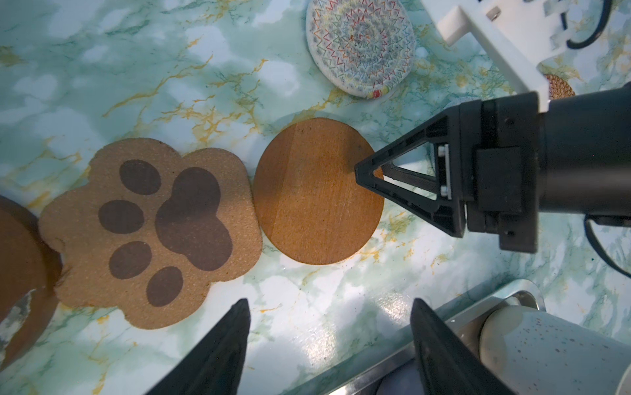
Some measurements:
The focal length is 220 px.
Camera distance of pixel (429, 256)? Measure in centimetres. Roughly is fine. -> 22
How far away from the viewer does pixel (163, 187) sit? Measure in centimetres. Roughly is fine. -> 15
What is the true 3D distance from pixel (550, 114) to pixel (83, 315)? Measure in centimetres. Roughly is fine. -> 29
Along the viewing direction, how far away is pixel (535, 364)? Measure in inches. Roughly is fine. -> 7
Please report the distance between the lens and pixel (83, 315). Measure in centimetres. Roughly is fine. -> 14
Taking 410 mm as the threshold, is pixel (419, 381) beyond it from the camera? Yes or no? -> No.
